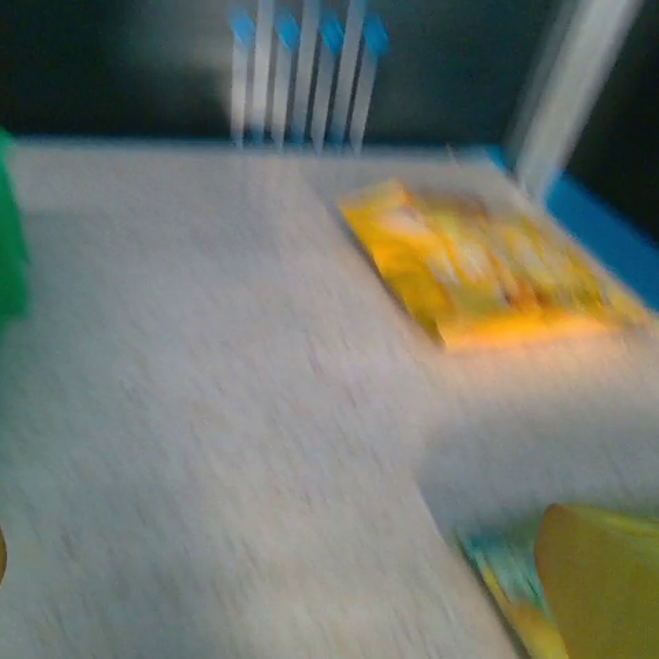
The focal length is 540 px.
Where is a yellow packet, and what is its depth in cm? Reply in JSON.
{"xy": [482, 278], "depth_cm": 28.7}
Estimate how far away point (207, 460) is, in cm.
21.1
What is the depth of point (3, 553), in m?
0.095
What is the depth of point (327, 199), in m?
0.393
